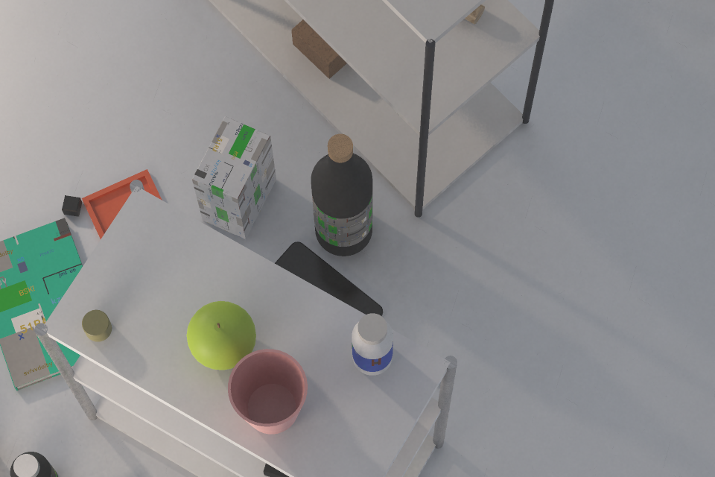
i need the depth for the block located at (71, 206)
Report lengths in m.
2.48 m
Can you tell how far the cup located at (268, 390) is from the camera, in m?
2.01 m
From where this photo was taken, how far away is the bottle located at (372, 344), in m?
1.92 m
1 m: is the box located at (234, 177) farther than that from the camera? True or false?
true
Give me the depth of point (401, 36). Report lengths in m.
2.28 m
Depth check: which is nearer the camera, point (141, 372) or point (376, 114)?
point (141, 372)
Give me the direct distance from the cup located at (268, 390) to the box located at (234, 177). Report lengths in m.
0.42 m
